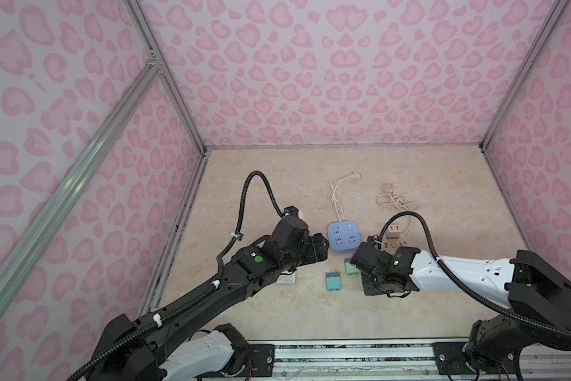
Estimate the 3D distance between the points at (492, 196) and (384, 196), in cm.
39.1
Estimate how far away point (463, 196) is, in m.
1.075
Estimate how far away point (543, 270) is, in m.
0.469
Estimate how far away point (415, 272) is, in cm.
57.1
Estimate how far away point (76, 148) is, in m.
0.671
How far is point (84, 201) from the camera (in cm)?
69.9
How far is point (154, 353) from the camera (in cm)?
40.9
